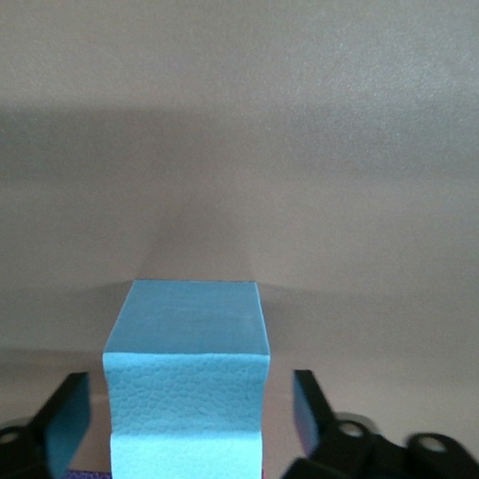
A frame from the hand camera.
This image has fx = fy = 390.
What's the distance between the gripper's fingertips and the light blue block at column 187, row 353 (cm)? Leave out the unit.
4
